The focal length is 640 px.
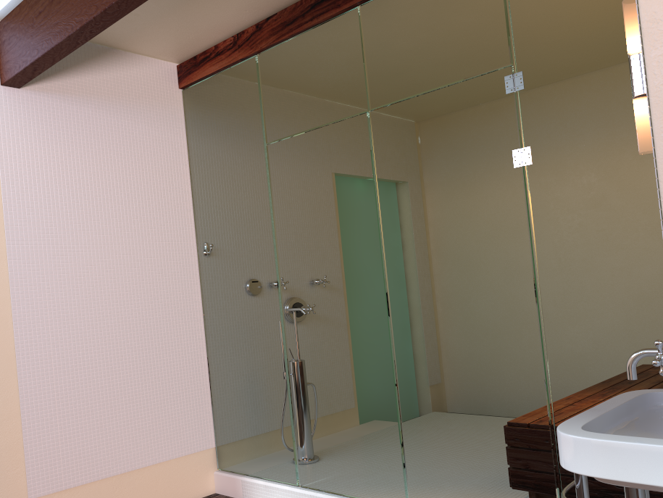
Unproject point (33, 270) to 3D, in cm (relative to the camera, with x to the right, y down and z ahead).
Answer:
(-142, 10, 303)

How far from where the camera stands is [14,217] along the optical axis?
3.00 metres

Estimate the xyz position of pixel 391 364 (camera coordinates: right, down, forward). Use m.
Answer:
(0.26, 0.51, 2.80)

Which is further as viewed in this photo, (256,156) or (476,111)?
(256,156)

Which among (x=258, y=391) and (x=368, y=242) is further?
(x=258, y=391)

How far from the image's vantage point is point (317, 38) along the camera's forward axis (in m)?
3.12

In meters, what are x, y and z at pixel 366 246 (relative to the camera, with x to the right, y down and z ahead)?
(0.16, -0.01, 2.89)

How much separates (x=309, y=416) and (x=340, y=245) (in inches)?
34.7

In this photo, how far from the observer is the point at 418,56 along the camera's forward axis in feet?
8.94

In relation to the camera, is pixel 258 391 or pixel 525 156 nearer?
pixel 525 156

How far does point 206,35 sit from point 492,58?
5.52 ft

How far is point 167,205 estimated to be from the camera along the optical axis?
143 inches

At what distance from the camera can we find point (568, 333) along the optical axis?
2.28 m

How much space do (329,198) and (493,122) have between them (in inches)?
34.3

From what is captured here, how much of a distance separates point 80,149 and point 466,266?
2053mm

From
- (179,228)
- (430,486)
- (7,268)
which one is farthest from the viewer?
(179,228)

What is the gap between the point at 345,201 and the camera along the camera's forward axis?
9.76ft

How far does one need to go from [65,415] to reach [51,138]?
1369mm

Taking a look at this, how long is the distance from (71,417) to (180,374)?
0.65 meters

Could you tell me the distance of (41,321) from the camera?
9.93 feet

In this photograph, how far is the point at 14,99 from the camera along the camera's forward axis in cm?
310

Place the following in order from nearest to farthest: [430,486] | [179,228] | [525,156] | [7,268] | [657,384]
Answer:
1. [657,384]
2. [525,156]
3. [430,486]
4. [7,268]
5. [179,228]

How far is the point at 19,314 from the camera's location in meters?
2.95
